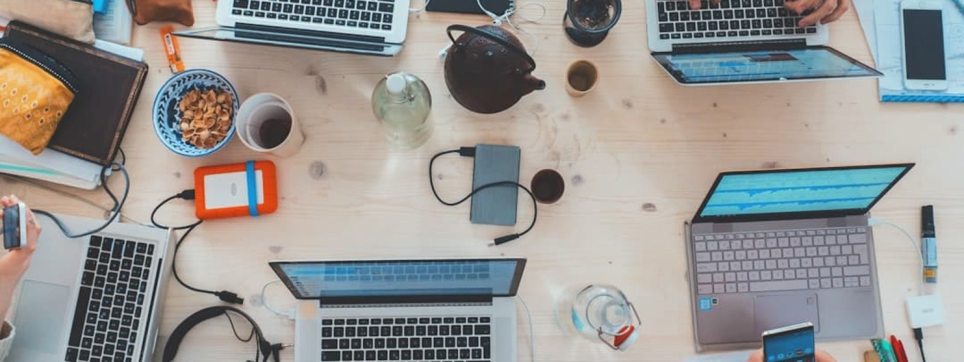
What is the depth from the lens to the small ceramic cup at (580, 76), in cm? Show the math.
Edge pixels: (581, 59), (581, 96)
Physical span across the line of sight: about 6.3 cm
Span in pixels = 96 - 59 = 37 px
Focal length: about 630 px
Distance from the camera = focal length * physical span / span in pixels = 630 * 6.3 / 37 = 107.3 cm
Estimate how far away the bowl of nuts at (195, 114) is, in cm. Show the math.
Edge pixels: (194, 68), (194, 157)
Physical span across the line of sight: about 14.5 cm
Span in pixels = 157 - 68 = 89 px
Distance from the camera = focal length * physical span / span in pixels = 630 * 14.5 / 89 = 102.6 cm
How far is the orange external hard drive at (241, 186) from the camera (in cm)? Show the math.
Edge pixels: (194, 193), (278, 185)
Physical span across the line of sight: about 13.9 cm
Span in pixels = sqrt((278 - 194)^2 + (193 - 185)^2) = 84 px
Distance from the camera = focal length * physical span / span in pixels = 630 * 13.9 / 84 = 104.2 cm
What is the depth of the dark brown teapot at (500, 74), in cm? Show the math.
Edge pixels: (445, 81), (545, 81)
Physical span across the line of sight: about 14.9 cm
Span in pixels = 545 - 445 = 100 px
Distance from the camera = focal length * physical span / span in pixels = 630 * 14.9 / 100 = 93.9 cm
